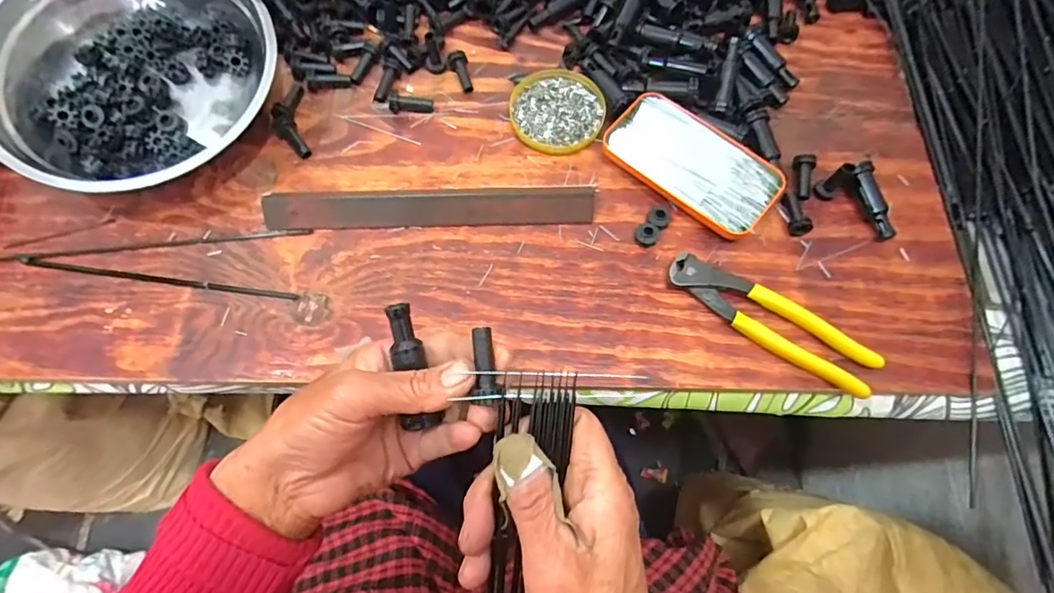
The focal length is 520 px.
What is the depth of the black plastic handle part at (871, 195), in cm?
43.1
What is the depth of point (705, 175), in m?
0.43
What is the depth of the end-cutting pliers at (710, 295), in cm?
39.8
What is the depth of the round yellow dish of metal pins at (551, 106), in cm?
46.8
